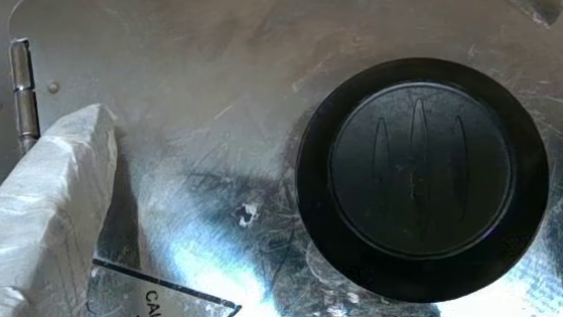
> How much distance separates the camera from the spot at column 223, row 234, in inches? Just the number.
3.9
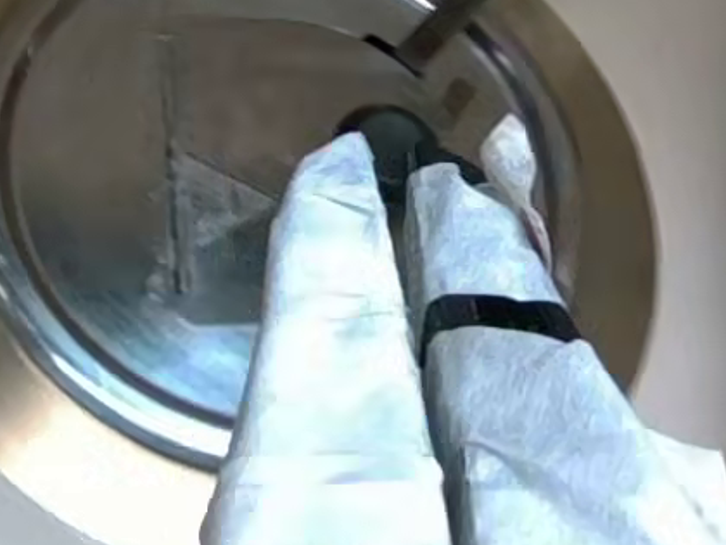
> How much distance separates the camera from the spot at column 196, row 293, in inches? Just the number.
15.6
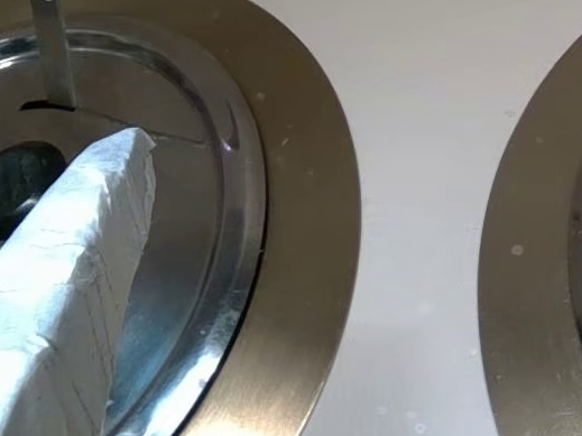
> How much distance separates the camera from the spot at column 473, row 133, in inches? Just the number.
10.4
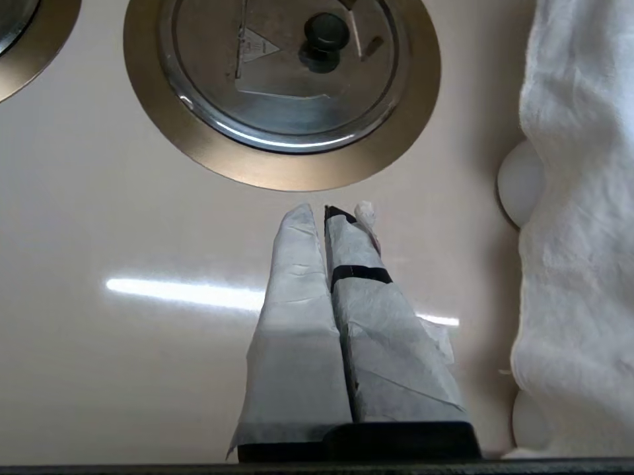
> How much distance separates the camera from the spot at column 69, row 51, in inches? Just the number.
15.5
